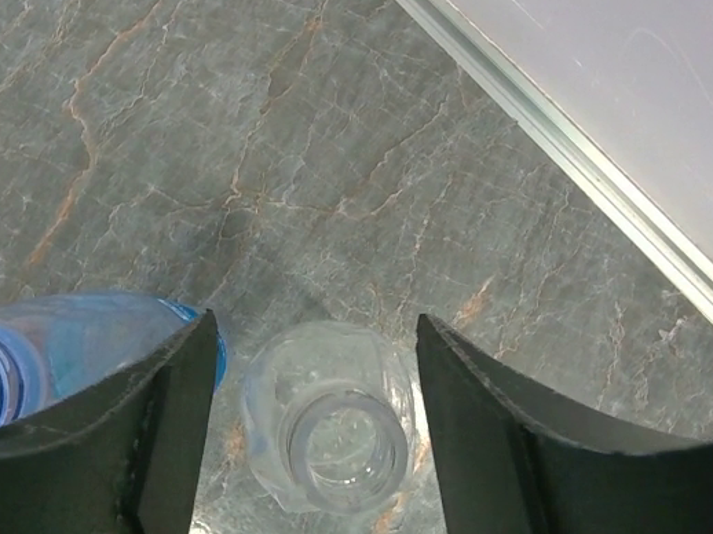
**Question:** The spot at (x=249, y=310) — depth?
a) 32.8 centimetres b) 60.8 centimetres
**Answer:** a

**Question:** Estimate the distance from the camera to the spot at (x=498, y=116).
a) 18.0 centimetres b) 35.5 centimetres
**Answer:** b

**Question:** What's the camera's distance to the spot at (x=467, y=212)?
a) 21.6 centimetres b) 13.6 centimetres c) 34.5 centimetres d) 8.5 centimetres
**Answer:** c

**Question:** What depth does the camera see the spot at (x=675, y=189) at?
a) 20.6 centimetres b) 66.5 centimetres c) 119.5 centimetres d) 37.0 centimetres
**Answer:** d

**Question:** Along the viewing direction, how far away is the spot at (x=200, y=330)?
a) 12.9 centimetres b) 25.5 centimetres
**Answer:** a

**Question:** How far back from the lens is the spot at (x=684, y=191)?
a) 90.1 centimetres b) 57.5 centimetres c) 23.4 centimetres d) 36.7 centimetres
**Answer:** d

